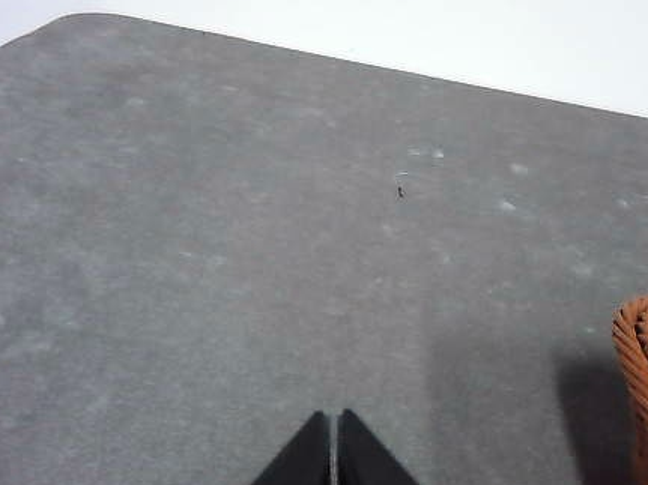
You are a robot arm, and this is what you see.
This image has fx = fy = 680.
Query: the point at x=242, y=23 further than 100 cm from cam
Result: No.
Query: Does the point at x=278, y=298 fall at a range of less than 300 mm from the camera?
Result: No.
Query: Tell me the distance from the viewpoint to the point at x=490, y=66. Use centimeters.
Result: About 73.2 cm.
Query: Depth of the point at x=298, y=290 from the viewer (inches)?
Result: About 14.6 in.
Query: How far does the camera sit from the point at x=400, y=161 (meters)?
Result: About 0.538 m.
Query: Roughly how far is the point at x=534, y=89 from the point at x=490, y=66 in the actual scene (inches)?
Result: About 2.2 in.
